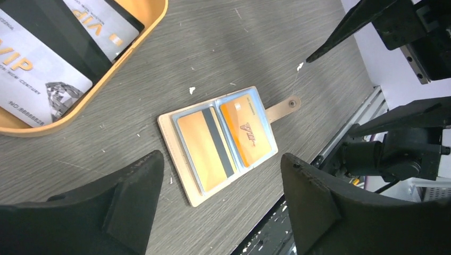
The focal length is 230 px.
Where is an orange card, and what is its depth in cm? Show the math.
Pixel: (244, 126)
Opposite edges: (234, 99), (259, 159)
Apparent size = √((259 - 234)² + (159 - 99)²) = 65 px
Real size ≈ 8.5 cm
Depth = focal length · real size / apparent size = 230 · 8.5 / 65 = 30.1 cm
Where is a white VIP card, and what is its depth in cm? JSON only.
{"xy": [44, 85], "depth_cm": 17.3}
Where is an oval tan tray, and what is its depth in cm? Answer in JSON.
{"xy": [155, 10], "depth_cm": 23.2}
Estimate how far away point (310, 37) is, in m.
0.449
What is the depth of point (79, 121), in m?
0.199
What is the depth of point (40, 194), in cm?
17.6
